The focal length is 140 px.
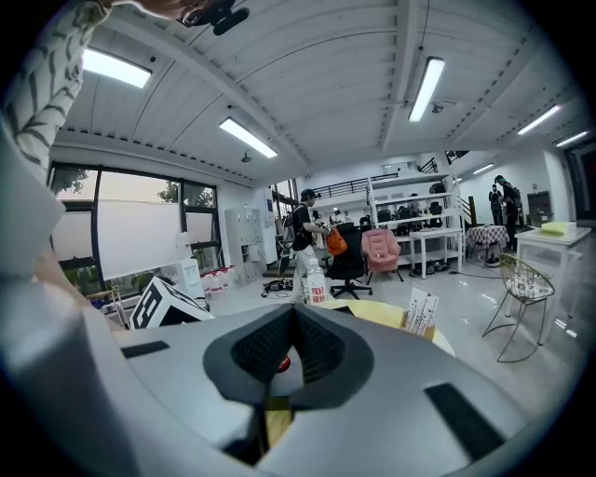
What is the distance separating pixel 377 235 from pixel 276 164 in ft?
9.75

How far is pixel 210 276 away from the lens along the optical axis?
2415 millimetres

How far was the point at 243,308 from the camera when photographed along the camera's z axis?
2.01 meters

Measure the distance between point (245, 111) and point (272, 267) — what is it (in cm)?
361.0

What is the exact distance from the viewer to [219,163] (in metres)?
2.84

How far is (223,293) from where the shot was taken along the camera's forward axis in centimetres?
251.7

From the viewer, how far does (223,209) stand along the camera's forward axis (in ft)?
11.23

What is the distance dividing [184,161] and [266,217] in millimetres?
2942

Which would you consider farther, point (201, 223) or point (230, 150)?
point (201, 223)

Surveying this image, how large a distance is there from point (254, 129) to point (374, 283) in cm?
337.6

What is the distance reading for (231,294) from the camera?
2563 millimetres

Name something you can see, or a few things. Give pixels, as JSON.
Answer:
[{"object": "red cap", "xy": [284, 365]}]

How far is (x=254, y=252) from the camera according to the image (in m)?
3.35

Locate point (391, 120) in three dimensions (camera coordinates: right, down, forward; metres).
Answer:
(1.588, -1.963, 1.703)

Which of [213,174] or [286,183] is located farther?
[286,183]

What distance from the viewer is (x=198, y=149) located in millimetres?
2152

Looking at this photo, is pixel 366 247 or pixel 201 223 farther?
pixel 201 223

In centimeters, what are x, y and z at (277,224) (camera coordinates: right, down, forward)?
(-69.8, -44.8, 480.4)
